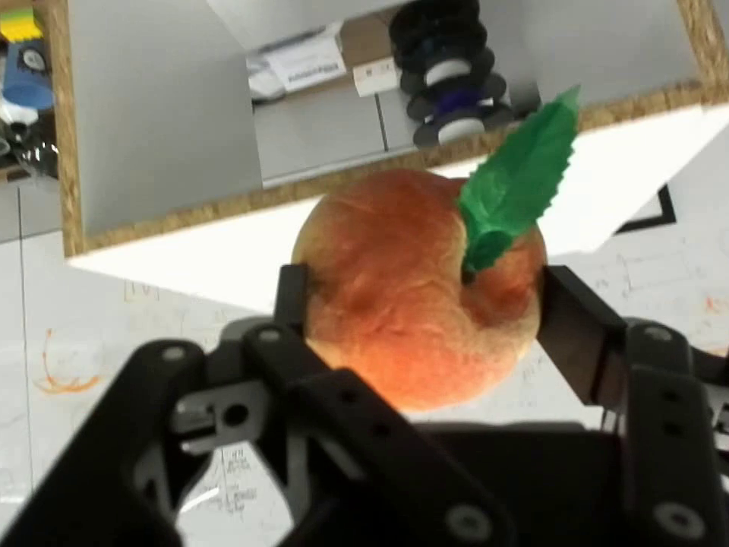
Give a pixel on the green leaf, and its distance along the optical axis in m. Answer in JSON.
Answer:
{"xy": [524, 167], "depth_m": 0.127}

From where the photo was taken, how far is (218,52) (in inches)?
19.43

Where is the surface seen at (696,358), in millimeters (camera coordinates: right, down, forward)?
(72, 18, 126)

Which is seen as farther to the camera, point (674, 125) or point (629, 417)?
point (674, 125)

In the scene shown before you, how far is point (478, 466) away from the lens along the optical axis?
0.290 feet

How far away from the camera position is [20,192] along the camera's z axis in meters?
1.595

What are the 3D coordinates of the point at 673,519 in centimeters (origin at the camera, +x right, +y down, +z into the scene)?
(3.7, 3.0, 7.0)

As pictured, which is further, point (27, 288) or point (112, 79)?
point (27, 288)

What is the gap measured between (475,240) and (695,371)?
0.177 feet

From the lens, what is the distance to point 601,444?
0.311 feet

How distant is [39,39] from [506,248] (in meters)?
1.121

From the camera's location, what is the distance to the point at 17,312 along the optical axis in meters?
1.560

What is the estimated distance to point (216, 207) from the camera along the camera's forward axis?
0.879ft

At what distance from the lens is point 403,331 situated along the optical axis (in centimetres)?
13.7

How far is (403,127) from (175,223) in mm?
1062

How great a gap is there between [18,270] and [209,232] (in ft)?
5.249

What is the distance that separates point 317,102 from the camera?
1.307m

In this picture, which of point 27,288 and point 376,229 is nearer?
point 376,229
